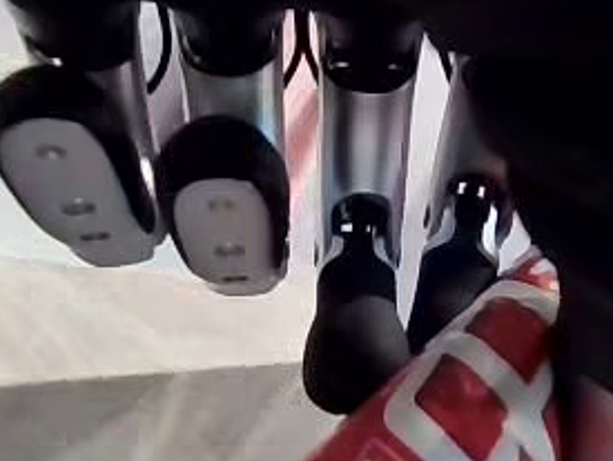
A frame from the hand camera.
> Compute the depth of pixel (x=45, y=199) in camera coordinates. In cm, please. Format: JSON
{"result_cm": 10.8}
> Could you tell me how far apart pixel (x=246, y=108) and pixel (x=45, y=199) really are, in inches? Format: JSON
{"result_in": 1.4}
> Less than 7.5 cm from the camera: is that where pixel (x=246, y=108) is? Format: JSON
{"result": false}
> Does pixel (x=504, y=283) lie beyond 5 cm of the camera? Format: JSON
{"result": true}
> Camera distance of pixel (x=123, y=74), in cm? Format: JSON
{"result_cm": 9.9}
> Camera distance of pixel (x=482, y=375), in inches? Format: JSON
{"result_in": 3.3}
